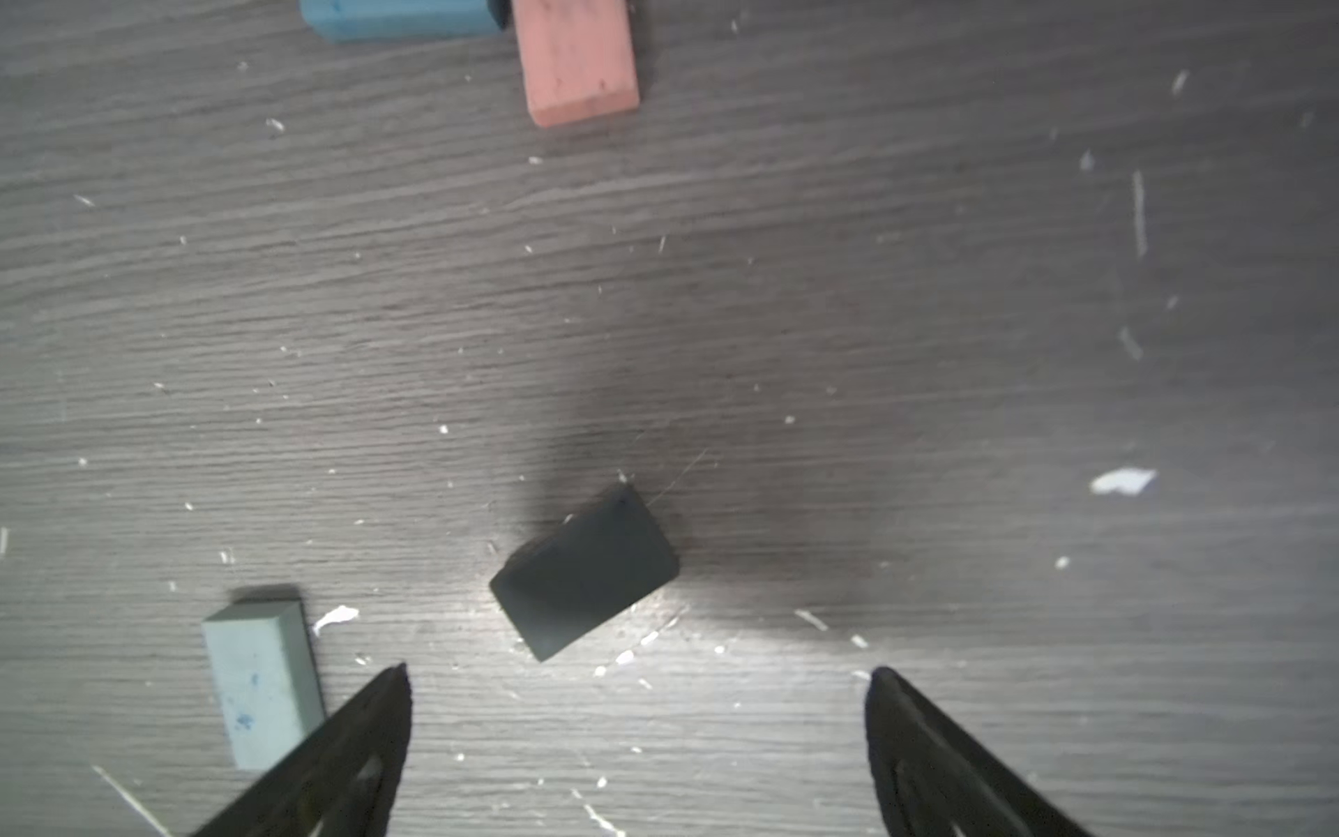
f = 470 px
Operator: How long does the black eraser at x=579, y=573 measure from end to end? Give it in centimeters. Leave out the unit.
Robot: 4
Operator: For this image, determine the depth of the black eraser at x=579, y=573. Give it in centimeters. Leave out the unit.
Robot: 12
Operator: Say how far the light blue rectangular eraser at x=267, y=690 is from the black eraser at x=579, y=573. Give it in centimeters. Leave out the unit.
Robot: 10
